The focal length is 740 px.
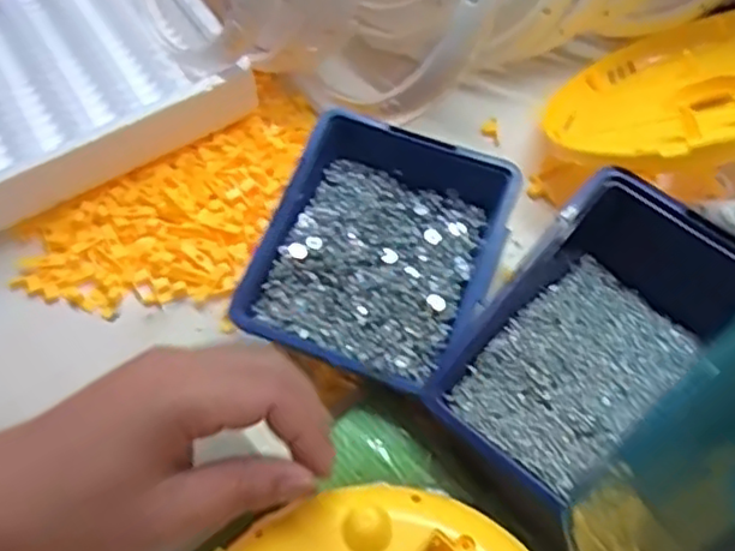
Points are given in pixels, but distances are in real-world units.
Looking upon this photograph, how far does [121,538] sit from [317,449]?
0.082 m

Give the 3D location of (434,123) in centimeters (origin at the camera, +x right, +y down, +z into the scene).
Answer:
(4.8, -10.9, 52.1)

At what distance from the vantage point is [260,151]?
0.467 meters

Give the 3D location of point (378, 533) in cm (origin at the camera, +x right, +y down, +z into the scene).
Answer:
(0.5, 10.9, 31.5)

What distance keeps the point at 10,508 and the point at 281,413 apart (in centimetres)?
10.6

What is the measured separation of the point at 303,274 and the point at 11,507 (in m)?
0.180

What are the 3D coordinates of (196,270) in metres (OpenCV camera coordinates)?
(-0.101, -0.003, 0.437)

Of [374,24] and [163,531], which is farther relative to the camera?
[374,24]

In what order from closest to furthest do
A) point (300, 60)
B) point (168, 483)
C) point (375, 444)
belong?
1. point (168, 483)
2. point (375, 444)
3. point (300, 60)

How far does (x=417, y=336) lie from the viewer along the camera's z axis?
1.263 ft

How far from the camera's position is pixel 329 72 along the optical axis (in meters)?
0.528

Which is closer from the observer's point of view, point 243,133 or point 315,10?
point 315,10

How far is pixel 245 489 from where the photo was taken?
298 mm

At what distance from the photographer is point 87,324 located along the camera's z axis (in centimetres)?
42.9

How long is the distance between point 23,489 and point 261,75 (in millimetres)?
309

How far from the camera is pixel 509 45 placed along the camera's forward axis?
488 millimetres

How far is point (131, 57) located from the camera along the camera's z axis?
2.097 ft

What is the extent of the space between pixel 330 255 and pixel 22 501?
193 millimetres

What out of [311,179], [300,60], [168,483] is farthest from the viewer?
[300,60]

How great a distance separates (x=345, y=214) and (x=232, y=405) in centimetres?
16.3

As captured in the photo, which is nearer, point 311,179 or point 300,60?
point 311,179

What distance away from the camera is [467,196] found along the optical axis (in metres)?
0.441

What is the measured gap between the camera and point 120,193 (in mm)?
457
